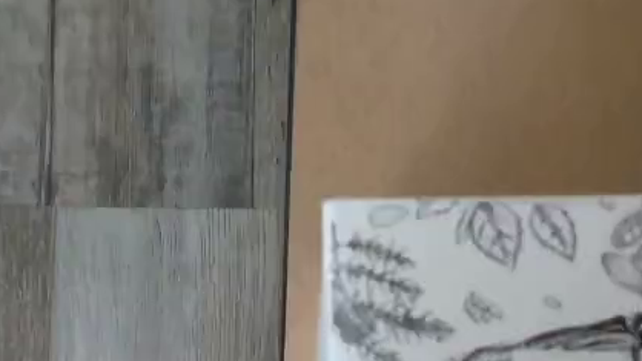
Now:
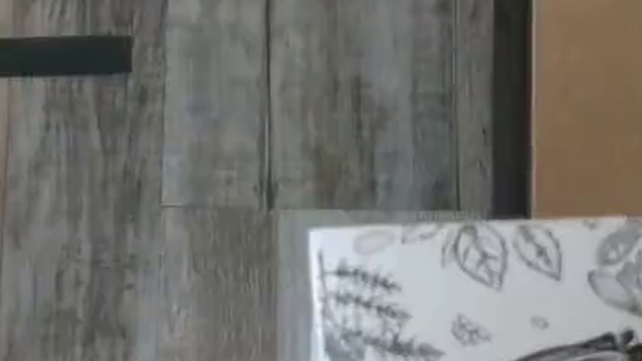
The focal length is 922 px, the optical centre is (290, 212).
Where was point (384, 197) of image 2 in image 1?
[174, 194]
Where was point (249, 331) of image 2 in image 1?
[20, 339]
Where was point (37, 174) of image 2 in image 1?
out of view
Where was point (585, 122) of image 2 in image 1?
[346, 108]
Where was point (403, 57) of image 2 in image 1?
[198, 44]
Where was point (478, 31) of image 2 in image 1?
[279, 17]
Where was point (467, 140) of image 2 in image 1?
[264, 133]
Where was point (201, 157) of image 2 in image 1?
out of view
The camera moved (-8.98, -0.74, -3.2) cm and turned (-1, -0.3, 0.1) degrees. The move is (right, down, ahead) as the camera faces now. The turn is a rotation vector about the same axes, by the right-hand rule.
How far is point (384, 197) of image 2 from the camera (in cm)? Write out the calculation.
Match in image 1: (174, 194)
Lens distortion: small
With the camera's turn undone = (174, 194) rotated by (1, 0.3, -0.1) degrees = (179, 178)
Disparity in x = 179 - 384 = -205 px
Pixels from centre = 179 - 290 = -111 px
Depth = (focal length · move right - pixels from centre · move ahead) / disparity = (922 · (-8.98) - (-111) · (-3.2)) / (-205) = (-8279.56 - 355.2) / (-205) = -8634.76 / (-205) = 42.1 cm
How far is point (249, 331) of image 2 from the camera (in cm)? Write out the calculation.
Match in image 1: (20, 339)
Lens distortion: small
With the camera's turn undone = (20, 339) rotated by (1, 0.3, -0.1) degrees = (26, 323)
Disparity in x = 26 - 249 = -223 px
Pixels from centre = 26 - 290 = -264 px
Depth = (focal length · move right - pixels from centre · move ahead) / disparity = (922 · (-8.98) - (-264) · (-3.2)) / (-223) = (-8279.56 - 844.8) / (-223) = -9124.36 / (-223) = 40.9 cm
